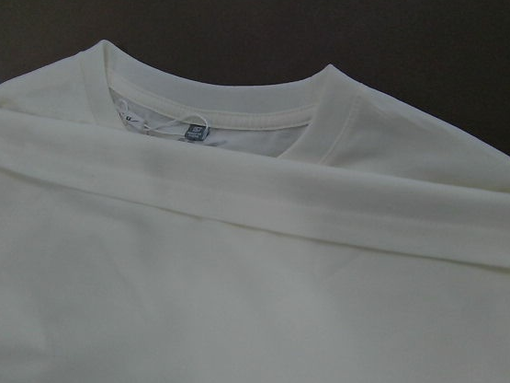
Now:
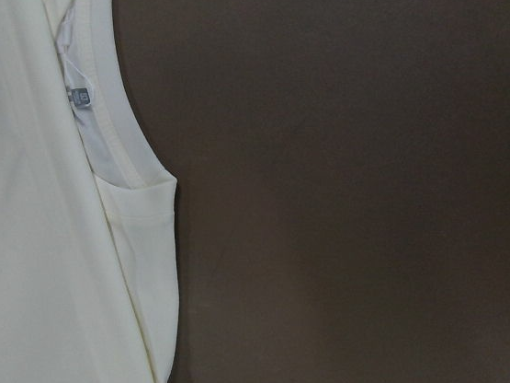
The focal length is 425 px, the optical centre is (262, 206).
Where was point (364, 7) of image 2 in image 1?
out of view
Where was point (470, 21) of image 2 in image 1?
out of view
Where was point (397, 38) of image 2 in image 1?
out of view
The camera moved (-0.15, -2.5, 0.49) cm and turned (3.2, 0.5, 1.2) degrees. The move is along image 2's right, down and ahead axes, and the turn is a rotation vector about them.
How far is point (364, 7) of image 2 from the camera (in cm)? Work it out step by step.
In image 1: out of view, so can't triangulate
Depth by eye ≈ 25.4 cm
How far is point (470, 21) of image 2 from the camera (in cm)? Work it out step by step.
In image 1: out of view, so can't triangulate
Depth by eye ≈ 23.9 cm
